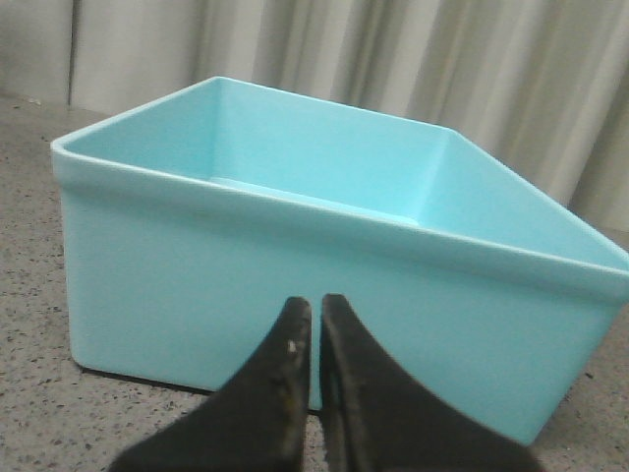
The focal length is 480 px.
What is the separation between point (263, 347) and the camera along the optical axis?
0.280 ft

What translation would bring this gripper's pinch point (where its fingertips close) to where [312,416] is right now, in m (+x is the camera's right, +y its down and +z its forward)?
(-0.001, 0.061, 0.113)

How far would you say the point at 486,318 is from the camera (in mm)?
202

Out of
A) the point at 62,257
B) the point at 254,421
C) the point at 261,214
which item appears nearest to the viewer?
the point at 254,421

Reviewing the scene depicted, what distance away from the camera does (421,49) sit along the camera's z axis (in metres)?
0.608

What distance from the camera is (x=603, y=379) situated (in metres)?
0.317

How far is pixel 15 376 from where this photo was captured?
21.2cm

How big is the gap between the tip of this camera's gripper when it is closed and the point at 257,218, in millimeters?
80

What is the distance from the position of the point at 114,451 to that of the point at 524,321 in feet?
0.564

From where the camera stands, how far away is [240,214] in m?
0.186

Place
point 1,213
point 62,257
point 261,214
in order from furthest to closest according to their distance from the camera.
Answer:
point 1,213
point 62,257
point 261,214

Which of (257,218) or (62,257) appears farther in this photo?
(62,257)

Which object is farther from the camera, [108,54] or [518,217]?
[108,54]

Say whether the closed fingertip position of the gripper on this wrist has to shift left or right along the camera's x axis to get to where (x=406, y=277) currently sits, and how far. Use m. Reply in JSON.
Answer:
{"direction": "right", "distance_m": 0.037}

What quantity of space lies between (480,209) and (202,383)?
24.2 centimetres

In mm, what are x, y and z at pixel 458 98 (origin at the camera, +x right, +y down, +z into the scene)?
(195, -160, 663)

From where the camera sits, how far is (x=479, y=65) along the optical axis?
0.643 m

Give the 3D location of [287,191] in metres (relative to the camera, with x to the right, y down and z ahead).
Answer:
(-0.029, -0.026, 0.498)

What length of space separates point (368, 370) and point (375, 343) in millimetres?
11

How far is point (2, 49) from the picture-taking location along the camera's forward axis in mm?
610

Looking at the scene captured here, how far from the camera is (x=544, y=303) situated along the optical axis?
19.9cm

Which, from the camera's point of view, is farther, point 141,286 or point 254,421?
point 141,286

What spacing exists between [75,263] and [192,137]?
203mm

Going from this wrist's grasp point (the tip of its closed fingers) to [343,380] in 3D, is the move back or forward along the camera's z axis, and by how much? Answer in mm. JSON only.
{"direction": "back", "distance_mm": 41}

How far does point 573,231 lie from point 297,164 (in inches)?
11.27

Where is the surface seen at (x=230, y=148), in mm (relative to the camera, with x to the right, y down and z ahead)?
(-84, -67, 482)

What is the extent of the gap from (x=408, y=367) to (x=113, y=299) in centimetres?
13.0
